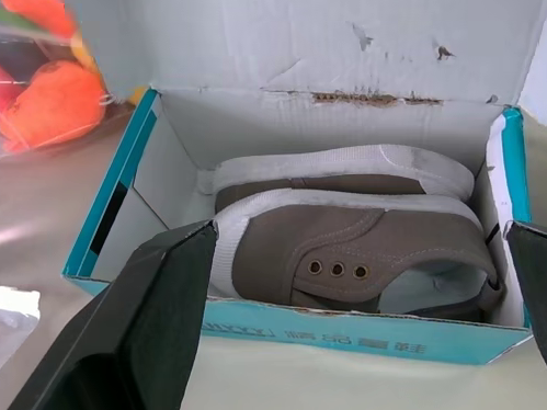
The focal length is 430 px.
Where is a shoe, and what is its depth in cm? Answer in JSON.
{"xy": [377, 169], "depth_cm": 23.4}
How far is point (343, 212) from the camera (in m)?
0.22
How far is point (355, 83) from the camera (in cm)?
23.3
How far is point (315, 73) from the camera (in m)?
0.23
